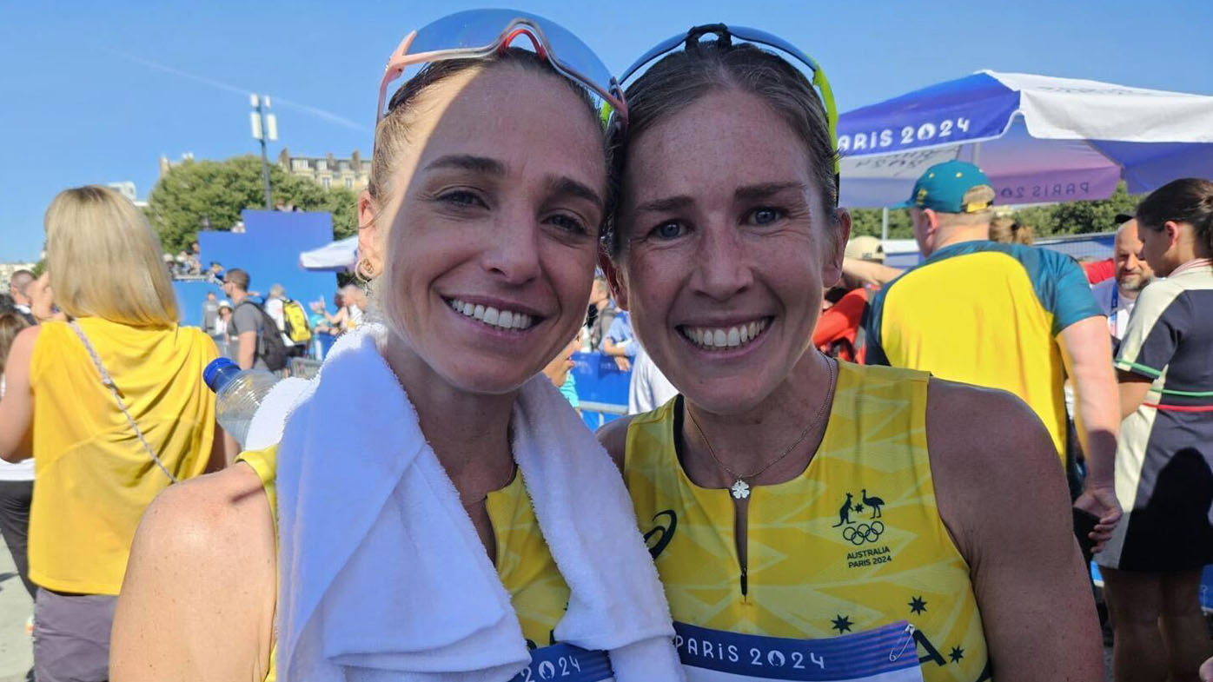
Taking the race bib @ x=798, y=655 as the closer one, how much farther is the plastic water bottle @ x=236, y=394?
About 37.1 centimeters
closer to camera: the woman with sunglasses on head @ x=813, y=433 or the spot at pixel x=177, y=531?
The spot at pixel x=177, y=531
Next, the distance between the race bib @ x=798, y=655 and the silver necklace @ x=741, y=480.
About 14.5 centimeters
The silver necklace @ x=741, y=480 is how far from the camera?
About 76.2 centimeters
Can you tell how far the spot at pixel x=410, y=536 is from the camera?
About 65.5 centimeters
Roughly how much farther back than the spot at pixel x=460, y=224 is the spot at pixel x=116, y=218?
About 57.1 centimeters
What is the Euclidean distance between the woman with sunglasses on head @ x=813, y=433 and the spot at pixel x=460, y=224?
About 32.8 centimeters
